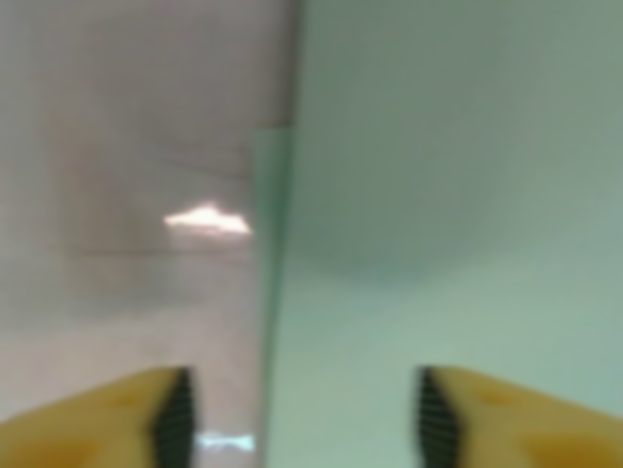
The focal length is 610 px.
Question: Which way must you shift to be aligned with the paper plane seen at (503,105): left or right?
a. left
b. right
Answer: b. right

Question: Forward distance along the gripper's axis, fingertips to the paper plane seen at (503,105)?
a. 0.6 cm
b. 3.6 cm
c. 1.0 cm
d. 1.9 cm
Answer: b. 3.6 cm

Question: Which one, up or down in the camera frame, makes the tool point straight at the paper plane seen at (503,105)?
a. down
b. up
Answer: b. up

